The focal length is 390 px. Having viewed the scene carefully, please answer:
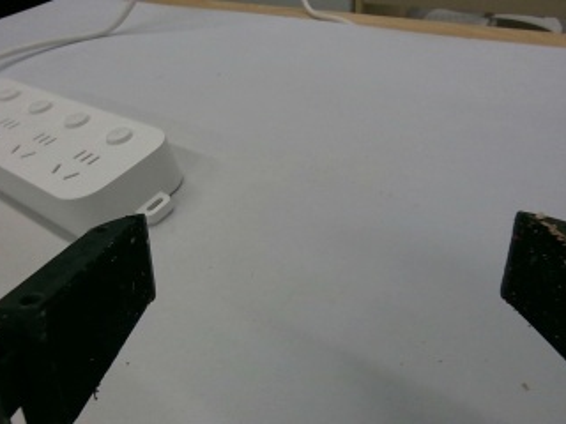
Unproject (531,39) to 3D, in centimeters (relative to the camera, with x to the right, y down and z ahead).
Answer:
(22.9, -15.9, 34.5)

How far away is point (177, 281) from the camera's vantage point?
179mm

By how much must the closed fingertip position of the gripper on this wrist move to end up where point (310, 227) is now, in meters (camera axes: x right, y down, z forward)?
(0.002, 0.001, 0.083)

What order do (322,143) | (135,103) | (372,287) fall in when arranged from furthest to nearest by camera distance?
(135,103) → (322,143) → (372,287)

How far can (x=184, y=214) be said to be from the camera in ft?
0.696

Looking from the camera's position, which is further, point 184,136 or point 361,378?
point 184,136

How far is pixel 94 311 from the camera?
2.85 inches

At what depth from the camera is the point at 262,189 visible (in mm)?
221

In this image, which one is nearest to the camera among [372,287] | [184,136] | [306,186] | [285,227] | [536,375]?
[536,375]

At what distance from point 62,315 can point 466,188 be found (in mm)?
197

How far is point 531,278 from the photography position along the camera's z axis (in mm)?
83

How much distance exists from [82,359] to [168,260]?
122 mm

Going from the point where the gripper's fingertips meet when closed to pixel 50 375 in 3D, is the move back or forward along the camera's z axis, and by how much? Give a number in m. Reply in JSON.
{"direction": "back", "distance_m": 0.051}

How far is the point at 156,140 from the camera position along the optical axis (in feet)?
0.703

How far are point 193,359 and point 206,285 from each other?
3.5 centimetres

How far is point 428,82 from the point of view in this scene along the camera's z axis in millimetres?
297

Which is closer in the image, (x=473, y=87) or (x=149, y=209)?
(x=149, y=209)

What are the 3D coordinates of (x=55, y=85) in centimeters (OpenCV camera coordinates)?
(-21.4, -11.9, 36.5)

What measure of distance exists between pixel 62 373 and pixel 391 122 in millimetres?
241

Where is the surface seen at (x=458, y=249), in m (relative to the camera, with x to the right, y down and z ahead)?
(0.081, 0.018, 0.175)

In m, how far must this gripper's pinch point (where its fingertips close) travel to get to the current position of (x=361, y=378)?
0.062

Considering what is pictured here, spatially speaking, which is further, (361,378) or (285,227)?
(285,227)

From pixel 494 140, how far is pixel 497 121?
0.079 feet

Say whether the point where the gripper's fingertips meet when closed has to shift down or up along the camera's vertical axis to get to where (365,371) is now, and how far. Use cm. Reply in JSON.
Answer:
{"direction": "down", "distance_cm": 5.2}

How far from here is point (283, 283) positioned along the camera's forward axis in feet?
0.565

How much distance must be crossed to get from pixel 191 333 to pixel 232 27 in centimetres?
39.1

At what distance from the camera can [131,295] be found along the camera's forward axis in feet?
0.280
